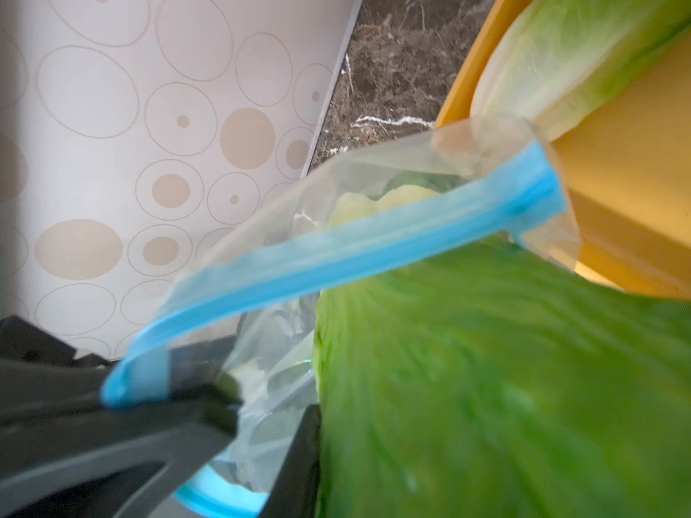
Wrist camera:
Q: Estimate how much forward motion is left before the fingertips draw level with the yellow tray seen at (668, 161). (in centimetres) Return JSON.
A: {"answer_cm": 18.5}
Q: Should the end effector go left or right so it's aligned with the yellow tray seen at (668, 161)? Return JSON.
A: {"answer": "right"}
